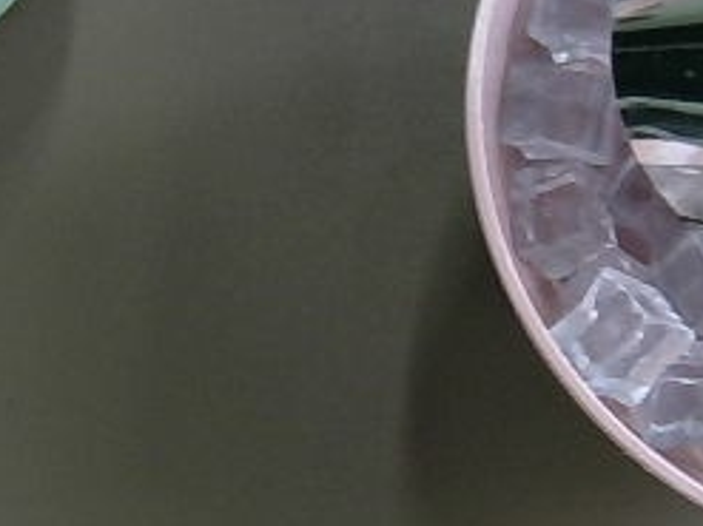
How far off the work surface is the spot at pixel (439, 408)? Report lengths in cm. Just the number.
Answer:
0.0
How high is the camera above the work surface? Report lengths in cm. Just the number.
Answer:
36.9
